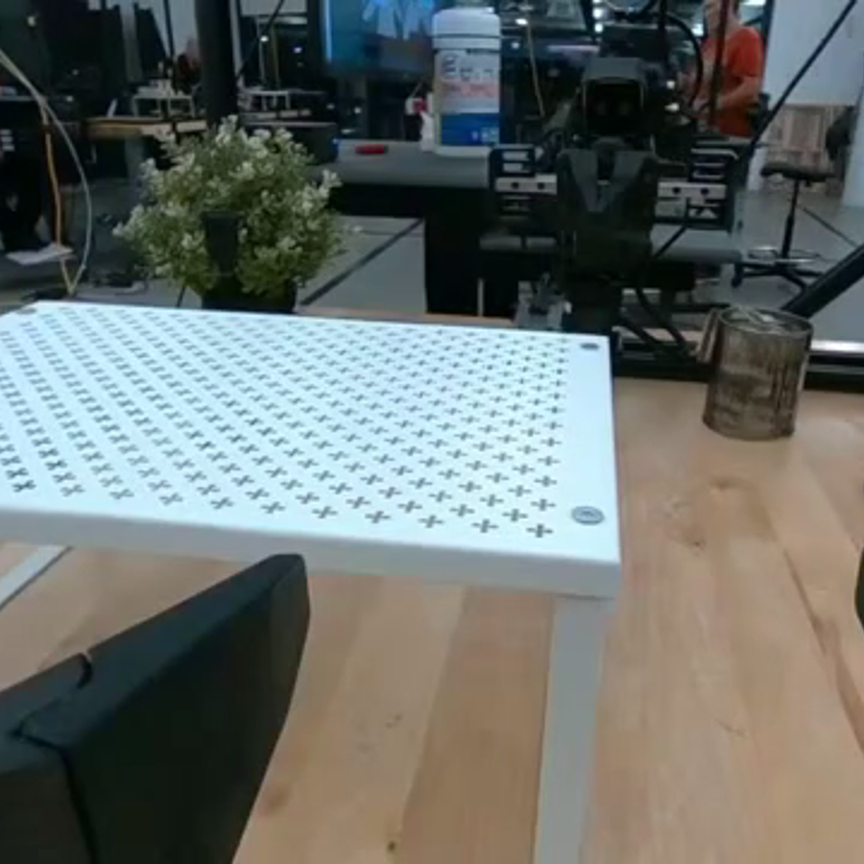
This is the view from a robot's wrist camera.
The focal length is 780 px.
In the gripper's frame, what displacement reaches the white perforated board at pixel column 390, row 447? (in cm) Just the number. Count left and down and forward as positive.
(+5.2, +4.2, +16.4)
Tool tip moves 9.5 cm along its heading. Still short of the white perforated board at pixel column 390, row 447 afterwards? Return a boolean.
True
